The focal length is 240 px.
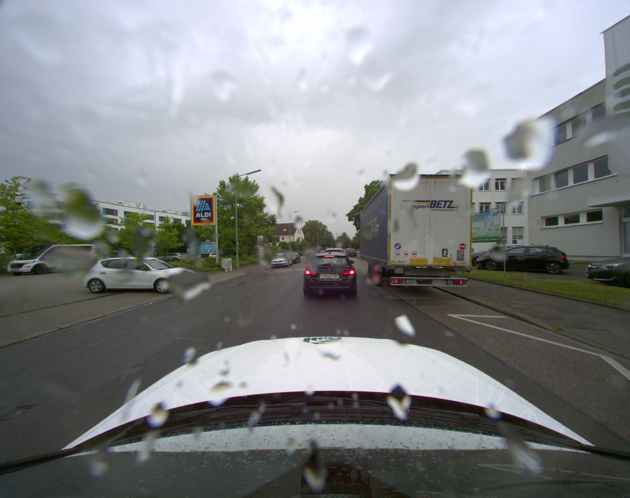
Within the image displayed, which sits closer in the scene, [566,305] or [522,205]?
[566,305]

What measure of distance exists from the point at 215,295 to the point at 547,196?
2663cm

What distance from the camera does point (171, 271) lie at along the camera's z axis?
1010cm

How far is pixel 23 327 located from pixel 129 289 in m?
4.58

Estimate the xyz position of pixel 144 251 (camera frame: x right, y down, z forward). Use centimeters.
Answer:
(-4554, 95, 6123)

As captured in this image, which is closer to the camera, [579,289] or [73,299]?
[579,289]

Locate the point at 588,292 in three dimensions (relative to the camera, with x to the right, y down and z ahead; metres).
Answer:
(7.64, 1.26, 6.70)

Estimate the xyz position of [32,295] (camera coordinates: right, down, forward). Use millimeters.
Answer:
(-10912, 1783, 8954)

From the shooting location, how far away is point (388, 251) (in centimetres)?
731

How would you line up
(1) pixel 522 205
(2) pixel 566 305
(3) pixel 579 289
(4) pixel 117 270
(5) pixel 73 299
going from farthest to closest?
(1) pixel 522 205
(4) pixel 117 270
(5) pixel 73 299
(3) pixel 579 289
(2) pixel 566 305

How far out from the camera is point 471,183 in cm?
716

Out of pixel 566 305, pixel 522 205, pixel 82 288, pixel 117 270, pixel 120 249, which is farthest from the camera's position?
pixel 120 249

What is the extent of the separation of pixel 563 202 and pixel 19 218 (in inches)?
1844

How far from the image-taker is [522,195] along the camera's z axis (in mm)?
35411

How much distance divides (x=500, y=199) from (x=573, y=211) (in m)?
19.3

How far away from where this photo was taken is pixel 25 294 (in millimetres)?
8959

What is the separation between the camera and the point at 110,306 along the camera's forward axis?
749cm

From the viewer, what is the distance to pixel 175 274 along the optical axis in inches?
393

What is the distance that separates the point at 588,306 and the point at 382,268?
17.2ft

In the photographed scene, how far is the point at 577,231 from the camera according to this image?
17904mm

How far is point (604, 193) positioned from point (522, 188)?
2312 cm

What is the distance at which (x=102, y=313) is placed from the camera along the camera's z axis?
6.70 metres

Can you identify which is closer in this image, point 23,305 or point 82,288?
point 23,305
